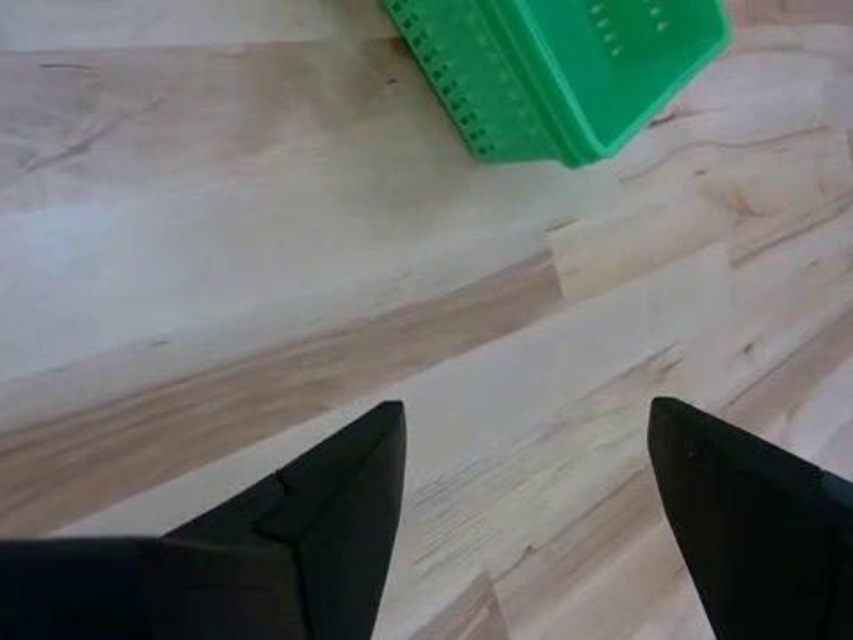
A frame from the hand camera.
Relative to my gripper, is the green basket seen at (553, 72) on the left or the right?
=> right
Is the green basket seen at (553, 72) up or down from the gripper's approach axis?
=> up
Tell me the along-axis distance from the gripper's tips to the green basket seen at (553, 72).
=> 10.3 cm
